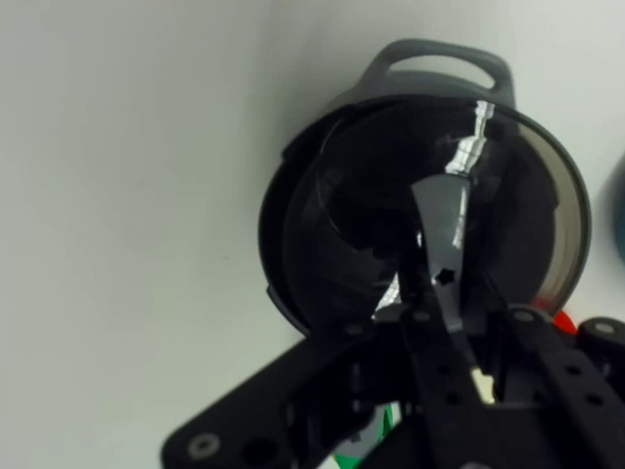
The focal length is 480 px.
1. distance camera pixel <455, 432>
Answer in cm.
7.6 centimeters
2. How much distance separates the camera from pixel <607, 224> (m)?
0.259 meters
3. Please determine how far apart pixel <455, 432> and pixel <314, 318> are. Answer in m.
0.120 meters
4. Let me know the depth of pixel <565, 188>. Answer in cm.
16.4 centimeters
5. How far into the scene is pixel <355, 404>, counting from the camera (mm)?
121 millimeters
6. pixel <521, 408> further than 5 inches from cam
no
